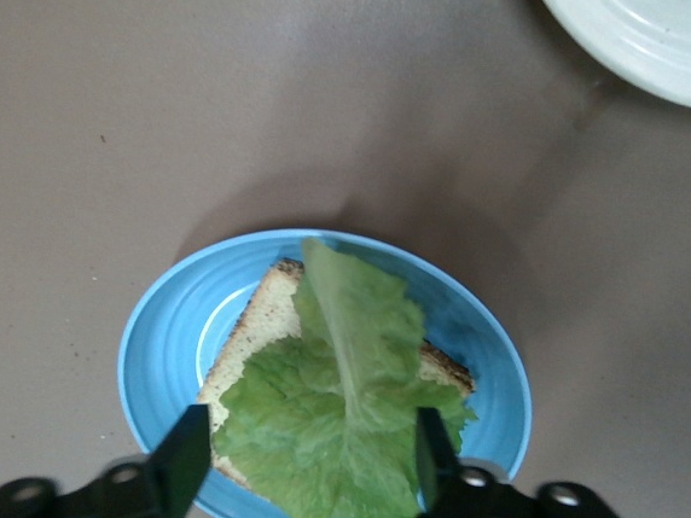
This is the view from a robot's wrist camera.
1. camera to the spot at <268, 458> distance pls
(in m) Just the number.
0.239
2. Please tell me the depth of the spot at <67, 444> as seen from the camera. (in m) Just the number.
0.303
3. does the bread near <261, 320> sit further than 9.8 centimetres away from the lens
yes
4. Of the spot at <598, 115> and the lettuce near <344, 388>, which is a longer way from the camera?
lettuce near <344, 388>
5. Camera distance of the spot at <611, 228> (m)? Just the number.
0.197
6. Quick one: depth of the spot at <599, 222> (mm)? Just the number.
196
